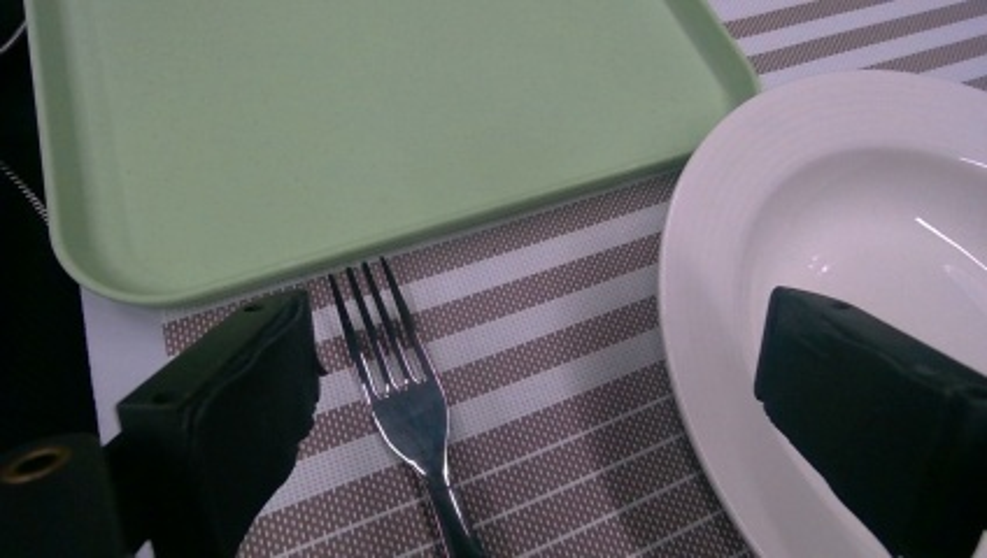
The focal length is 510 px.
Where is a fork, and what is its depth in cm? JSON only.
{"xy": [401, 391], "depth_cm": 16.1}
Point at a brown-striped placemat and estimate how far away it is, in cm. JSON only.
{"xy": [578, 470], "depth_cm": 16.0}
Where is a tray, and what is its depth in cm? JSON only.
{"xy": [282, 136], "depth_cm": 19.2}
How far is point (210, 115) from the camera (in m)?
0.191
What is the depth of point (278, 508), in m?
0.146
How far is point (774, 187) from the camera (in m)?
0.175
